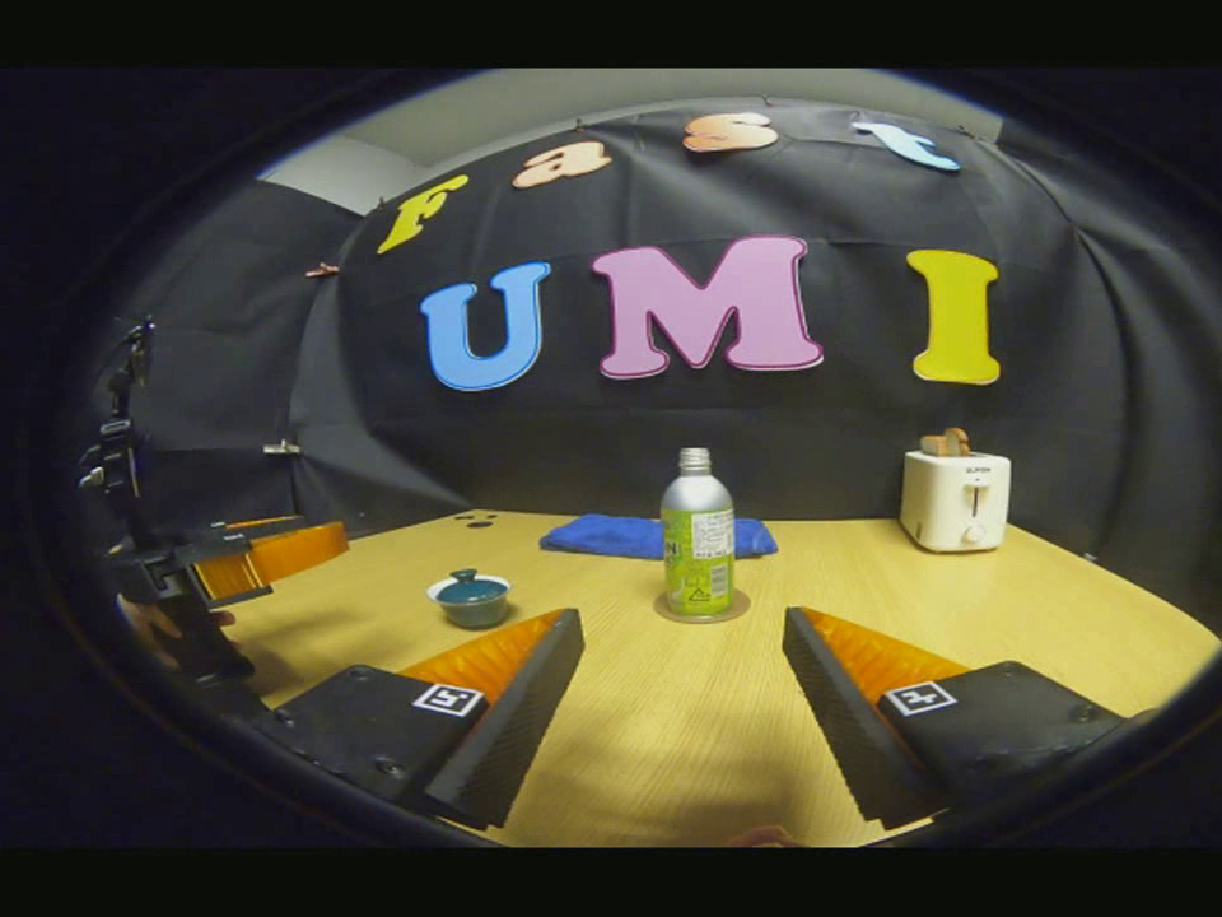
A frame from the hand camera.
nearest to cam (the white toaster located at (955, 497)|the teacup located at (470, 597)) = teacup
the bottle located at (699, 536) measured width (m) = 0.061
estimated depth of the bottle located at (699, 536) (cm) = 33.9
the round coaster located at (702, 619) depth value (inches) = 14.0
